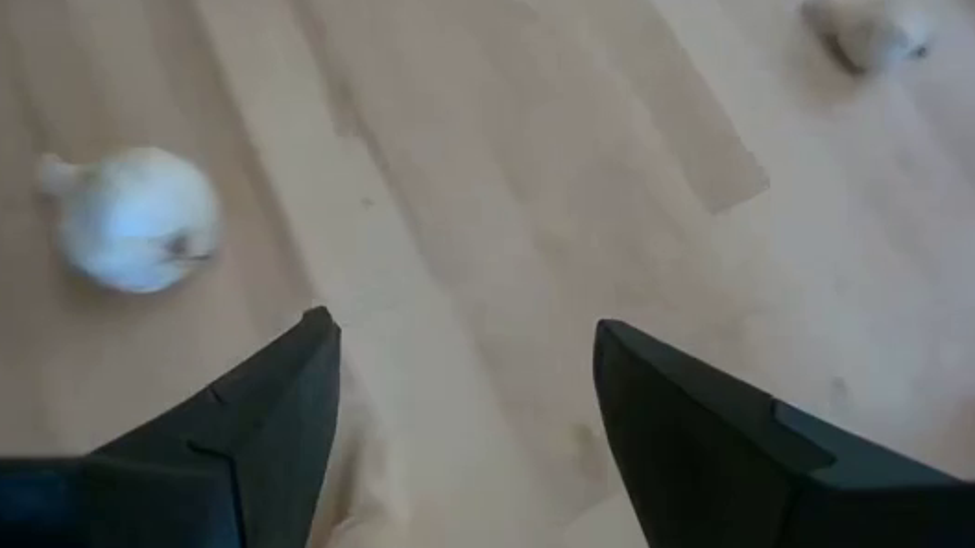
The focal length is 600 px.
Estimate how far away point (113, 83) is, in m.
0.231
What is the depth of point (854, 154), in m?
0.327
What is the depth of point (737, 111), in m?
0.315
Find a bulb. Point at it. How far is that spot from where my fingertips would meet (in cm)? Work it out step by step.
Where the fingertips would meet: at (477, 336), depth ≈ 10.9 cm
Bulb: at (130, 222), depth ≈ 17.2 cm
Forward = object depth - fingertip depth = 17.2 - 10.9 = 6.3 cm
Right of the fingertips ≈ -9.4 cm
Down from the fingertips ≈ -2.2 cm
Straight-line distance = √(forward² + right² + down²) = √(6.3² + (-9.4)² + (-2.2)²) = 11.5 cm
